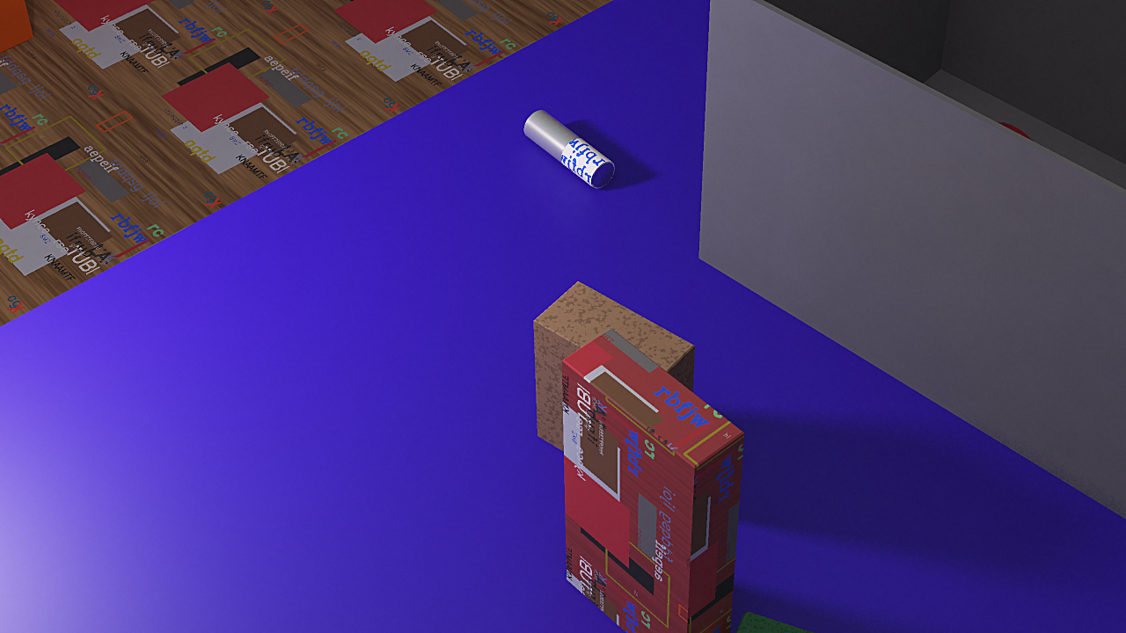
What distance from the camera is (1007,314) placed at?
1.163m

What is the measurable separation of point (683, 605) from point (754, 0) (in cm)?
34.3

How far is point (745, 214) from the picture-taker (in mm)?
1281

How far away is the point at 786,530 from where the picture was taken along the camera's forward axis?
118.5 cm

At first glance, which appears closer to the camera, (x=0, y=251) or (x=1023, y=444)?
(x=1023, y=444)

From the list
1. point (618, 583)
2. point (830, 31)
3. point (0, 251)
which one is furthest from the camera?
point (0, 251)

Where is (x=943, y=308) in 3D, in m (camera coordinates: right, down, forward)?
(0.218, -0.005, 1.198)

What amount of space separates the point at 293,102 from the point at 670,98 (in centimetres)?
121.1

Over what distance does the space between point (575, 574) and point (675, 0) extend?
1.765ft

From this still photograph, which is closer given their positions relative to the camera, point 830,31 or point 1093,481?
point 1093,481

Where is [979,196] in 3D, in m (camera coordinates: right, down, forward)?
(0.224, -0.065, 1.127)

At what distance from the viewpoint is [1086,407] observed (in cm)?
115.9

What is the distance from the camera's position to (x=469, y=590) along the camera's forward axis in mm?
1159

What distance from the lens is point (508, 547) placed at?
3.871ft

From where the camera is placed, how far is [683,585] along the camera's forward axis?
1.055 m

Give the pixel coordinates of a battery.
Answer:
(569, 149)

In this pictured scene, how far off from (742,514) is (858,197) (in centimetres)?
19.3

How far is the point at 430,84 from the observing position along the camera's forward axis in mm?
2607
